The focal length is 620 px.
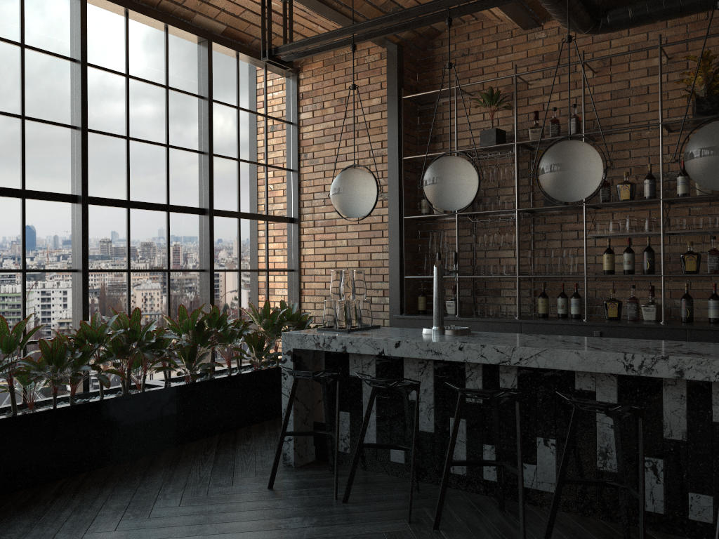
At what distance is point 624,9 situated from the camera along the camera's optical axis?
4.51 metres

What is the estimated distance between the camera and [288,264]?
6613 mm

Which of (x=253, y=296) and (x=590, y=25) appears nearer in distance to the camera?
(x=590, y=25)

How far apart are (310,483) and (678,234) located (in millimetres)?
3421

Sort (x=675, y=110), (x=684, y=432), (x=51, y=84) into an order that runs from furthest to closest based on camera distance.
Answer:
(x=675, y=110)
(x=51, y=84)
(x=684, y=432)

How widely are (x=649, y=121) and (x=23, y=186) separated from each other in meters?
4.80

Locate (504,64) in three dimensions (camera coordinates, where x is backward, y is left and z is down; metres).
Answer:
(-5.76, -1.34, -1.89)

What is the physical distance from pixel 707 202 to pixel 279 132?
4027 mm

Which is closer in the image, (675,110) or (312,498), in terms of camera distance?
(312,498)

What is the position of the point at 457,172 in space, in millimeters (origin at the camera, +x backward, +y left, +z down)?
(-3701, -582, -578)

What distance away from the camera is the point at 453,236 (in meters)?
6.06

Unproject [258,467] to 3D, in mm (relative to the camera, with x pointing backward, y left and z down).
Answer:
(-4177, 676, 1326)

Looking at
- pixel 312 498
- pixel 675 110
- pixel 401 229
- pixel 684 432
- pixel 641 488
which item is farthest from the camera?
pixel 401 229

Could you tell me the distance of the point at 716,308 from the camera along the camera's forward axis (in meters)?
4.57

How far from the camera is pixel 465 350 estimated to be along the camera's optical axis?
343 cm

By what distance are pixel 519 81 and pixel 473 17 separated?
0.78 metres

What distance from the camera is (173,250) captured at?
17.7ft

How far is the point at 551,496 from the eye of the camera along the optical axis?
338 cm

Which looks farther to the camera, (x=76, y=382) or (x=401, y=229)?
(x=401, y=229)

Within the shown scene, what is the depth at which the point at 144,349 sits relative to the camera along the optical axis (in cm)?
458

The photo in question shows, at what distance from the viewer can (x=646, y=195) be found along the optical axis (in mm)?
4854

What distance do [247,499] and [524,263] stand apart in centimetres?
328

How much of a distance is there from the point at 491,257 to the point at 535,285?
494 mm
